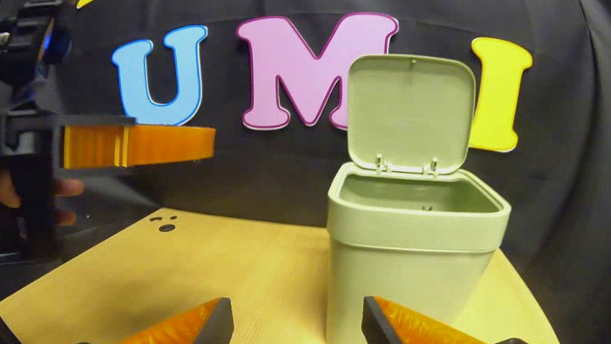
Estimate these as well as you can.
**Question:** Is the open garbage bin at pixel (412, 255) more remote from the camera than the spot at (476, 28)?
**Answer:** No.

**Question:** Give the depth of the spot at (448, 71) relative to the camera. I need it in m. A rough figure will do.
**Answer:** 0.32 m, roughly.

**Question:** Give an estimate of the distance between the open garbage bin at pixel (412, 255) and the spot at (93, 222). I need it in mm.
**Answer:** It's about 1022 mm.

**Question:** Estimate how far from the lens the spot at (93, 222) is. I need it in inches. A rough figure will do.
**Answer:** I'd estimate 30 in.

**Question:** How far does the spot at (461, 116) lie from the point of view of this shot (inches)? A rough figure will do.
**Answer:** It's about 14 in away.

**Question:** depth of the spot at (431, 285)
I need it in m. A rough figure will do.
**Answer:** About 0.24 m from the camera.

